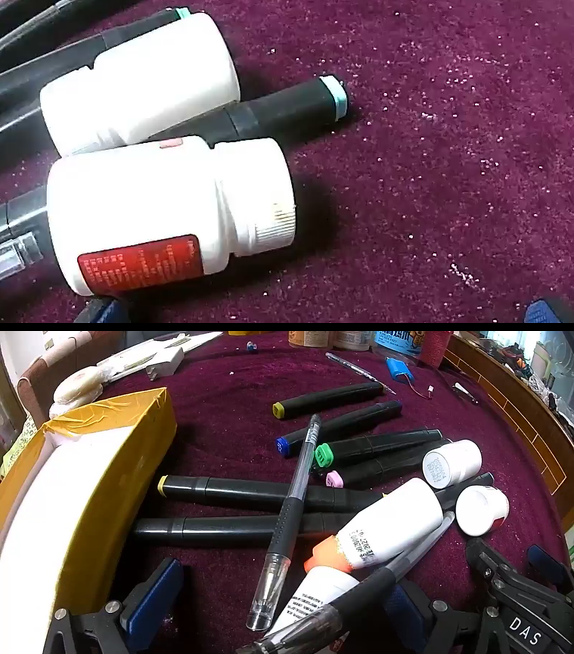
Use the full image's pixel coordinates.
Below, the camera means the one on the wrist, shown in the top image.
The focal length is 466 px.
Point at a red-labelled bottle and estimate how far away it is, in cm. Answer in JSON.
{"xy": [170, 219], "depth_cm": 9.5}
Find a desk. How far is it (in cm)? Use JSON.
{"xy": [510, 112], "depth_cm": 15.5}
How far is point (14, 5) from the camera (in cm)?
18.6
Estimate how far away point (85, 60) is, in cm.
14.9
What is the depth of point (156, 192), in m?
0.096
